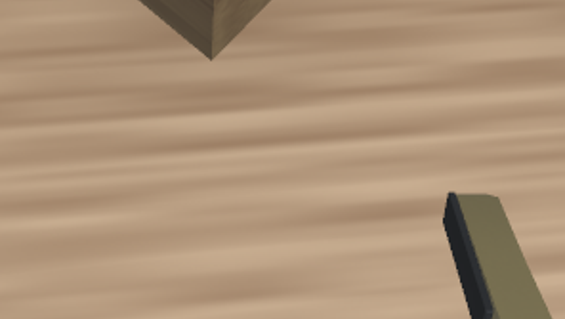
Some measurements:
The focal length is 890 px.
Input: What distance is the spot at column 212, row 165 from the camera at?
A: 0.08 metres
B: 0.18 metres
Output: B
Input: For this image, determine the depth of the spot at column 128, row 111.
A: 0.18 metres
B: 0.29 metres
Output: A
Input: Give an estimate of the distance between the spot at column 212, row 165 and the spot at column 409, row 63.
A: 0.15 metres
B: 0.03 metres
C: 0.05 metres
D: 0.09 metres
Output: C
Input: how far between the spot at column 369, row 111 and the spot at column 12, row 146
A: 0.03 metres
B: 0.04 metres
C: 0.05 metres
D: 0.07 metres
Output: D
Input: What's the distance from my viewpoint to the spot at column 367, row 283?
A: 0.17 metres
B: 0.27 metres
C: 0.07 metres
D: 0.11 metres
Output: A
